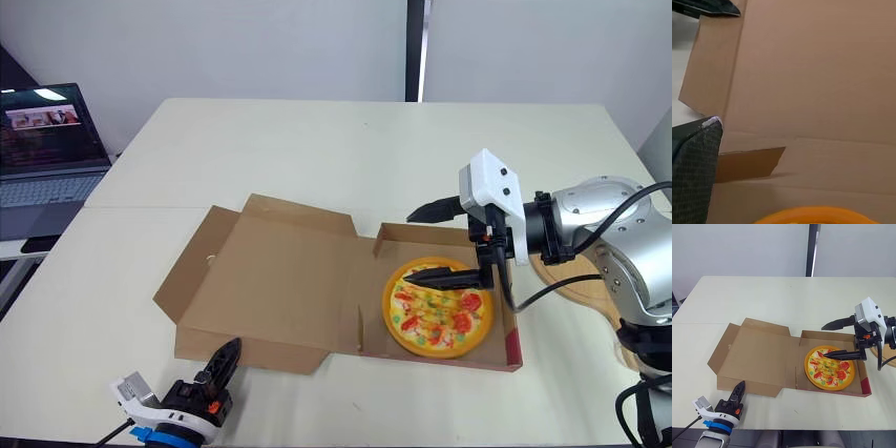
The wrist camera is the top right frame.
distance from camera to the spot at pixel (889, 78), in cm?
Depth: 31.7 cm.
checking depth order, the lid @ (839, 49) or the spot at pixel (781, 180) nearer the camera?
The spot at pixel (781, 180) is closest.
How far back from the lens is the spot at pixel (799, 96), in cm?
Estimated at 30.6 cm.
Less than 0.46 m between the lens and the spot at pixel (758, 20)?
yes
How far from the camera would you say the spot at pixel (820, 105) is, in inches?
The camera is 11.9 in from the spot at pixel (820, 105).
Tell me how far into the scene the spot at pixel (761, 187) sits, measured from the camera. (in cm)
Around 27.0 cm.
